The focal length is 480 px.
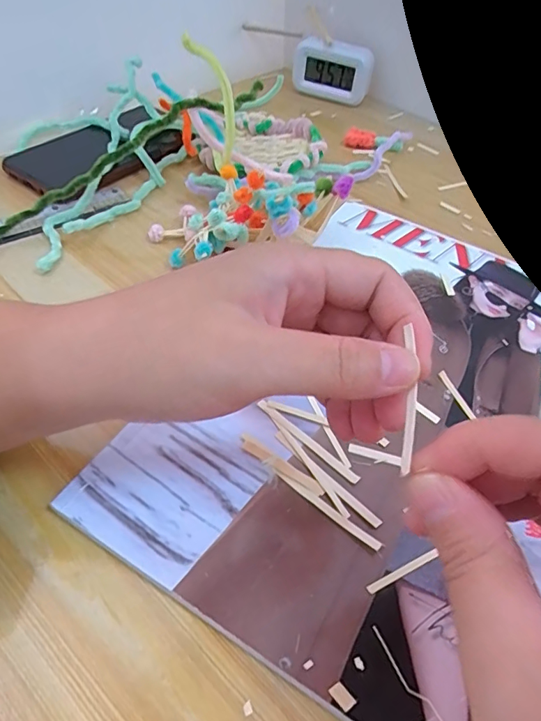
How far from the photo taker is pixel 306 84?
1.797ft

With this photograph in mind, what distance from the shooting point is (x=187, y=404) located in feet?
0.498

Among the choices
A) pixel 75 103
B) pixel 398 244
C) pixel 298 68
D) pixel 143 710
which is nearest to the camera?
pixel 143 710

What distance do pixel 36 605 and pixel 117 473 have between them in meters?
0.061

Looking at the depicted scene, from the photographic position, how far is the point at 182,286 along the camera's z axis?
15.1cm

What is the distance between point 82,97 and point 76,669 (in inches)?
18.58

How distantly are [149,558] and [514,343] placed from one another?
25.6 cm

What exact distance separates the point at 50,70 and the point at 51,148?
6.2cm

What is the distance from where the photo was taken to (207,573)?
0.202 meters

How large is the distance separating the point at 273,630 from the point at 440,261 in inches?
11.02

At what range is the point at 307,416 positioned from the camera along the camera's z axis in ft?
0.856

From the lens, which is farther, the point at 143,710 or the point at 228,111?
the point at 228,111

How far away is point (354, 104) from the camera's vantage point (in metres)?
0.539

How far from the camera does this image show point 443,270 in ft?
1.164

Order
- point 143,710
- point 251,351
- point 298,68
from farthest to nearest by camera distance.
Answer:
point 298,68, point 143,710, point 251,351

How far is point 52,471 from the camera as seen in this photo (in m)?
0.237

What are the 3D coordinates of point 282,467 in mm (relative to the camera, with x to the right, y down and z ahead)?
(6, 53, 238)

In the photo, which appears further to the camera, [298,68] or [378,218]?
[298,68]

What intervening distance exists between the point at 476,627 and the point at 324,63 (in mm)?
570

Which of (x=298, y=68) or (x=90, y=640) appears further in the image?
(x=298, y=68)

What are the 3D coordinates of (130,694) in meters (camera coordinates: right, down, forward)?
(-0.053, 0.126, 0.180)

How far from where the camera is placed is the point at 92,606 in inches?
7.81

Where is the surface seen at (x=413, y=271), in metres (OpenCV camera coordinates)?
(0.105, -0.065, 0.351)
